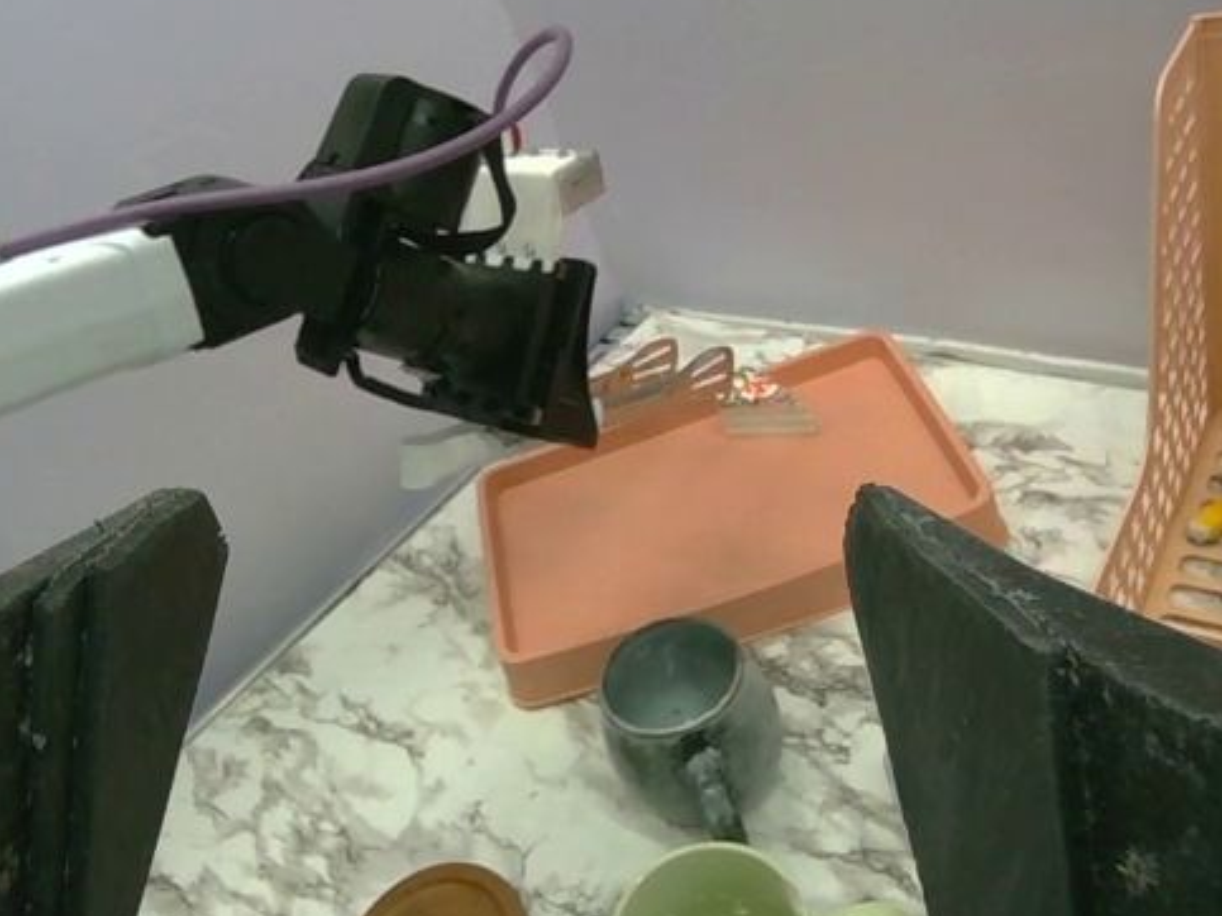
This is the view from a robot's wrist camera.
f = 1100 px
**Question:** Planning a pinch grasp: is the grey mug at [681, 694] narrower than the 5 cm finger gap?
**Answer:** Nope

**Question:** Which has more distance from the camera: the pale green mug at [712, 914] or the tray at [674, 522]? Reply in plain English.
**Answer:** In terms of distance to the camera, between the tray at [674, 522] and the pale green mug at [712, 914] the larger belongs to the tray.

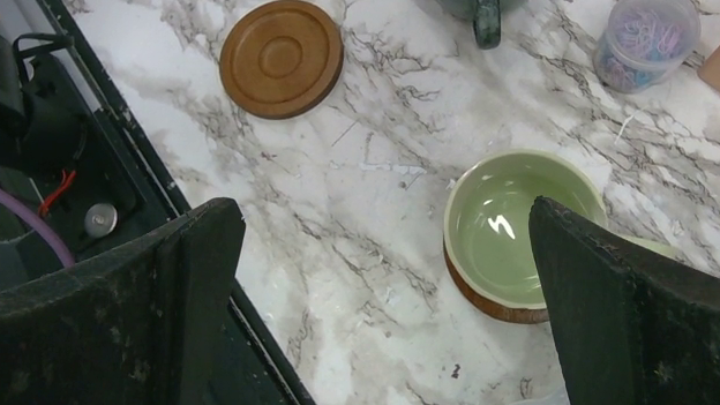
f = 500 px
**Question:** Planning a pinch grasp: is the brown coaster at [284, 45] narrower than the 6 cm finger gap?
**Answer:** Nope

